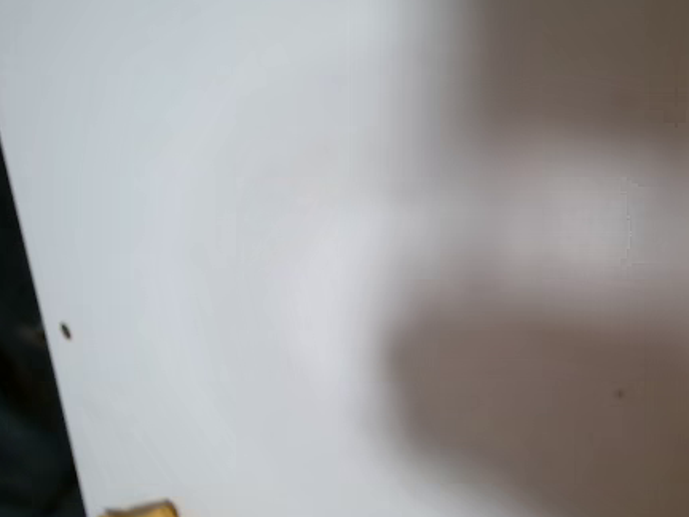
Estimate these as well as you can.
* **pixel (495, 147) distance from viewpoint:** 10cm
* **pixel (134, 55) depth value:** 15cm
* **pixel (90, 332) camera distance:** 22cm
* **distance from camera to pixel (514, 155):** 9cm
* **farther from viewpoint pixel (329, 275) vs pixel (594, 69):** pixel (329, 275)
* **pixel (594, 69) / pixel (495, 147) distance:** 2cm
